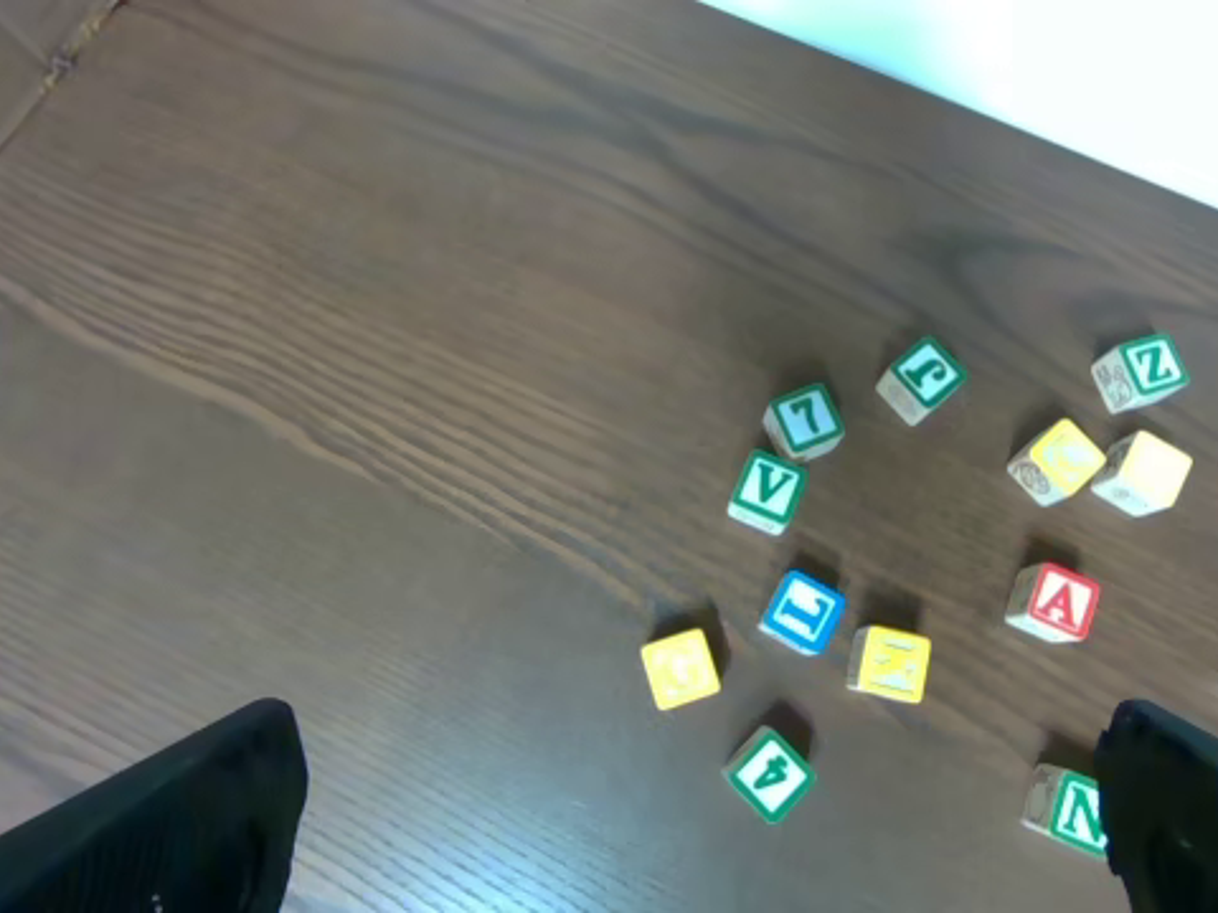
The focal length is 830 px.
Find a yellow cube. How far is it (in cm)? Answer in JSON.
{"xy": [678, 663], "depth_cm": 38.2}
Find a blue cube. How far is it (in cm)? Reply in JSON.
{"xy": [808, 607], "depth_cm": 38.9}
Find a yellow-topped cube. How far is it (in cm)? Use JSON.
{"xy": [1140, 478], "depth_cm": 40.9}
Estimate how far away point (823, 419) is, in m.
0.412
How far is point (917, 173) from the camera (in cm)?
48.5
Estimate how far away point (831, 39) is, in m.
0.500
